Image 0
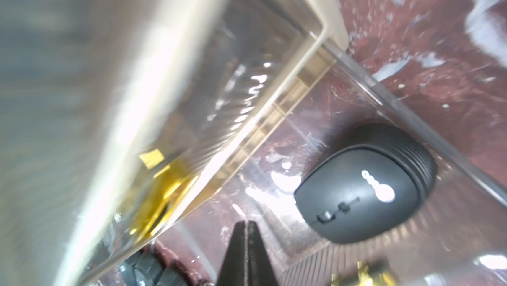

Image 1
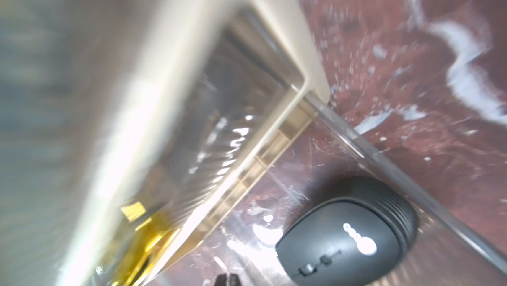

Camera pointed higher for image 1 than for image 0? Yes.
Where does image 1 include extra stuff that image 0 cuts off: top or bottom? Top.
